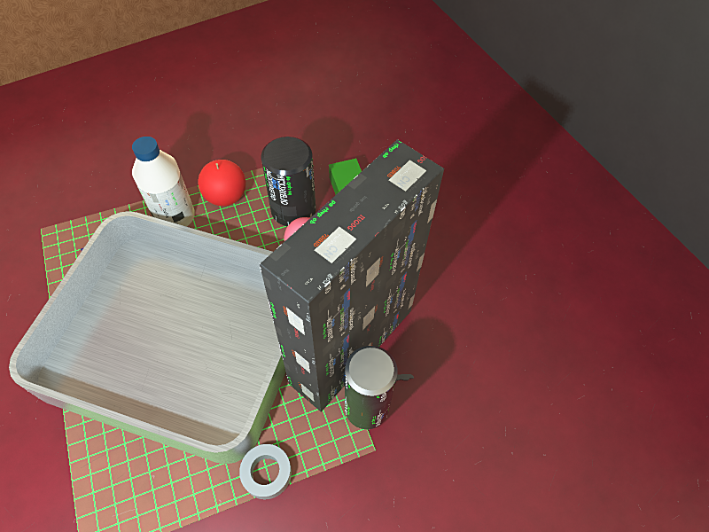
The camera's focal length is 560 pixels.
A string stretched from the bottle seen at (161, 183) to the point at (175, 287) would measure 0.14 m.
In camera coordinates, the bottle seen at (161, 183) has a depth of 0.72 m.
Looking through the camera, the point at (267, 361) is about 0.70 m away.
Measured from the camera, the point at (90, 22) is 0.95 m away.
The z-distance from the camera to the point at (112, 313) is 0.73 m.
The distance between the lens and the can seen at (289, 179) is 0.72 m.
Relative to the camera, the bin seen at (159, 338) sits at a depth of 0.72 m.
